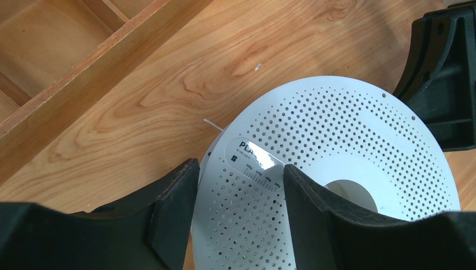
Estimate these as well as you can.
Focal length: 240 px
Prompt: How far is the white perforated plastic spool from where the picture was taken?
Response: 165 mm

Prompt: For the white perforated plastic spool, what's the left/right correction for the gripper?
Response: 58 mm to the right

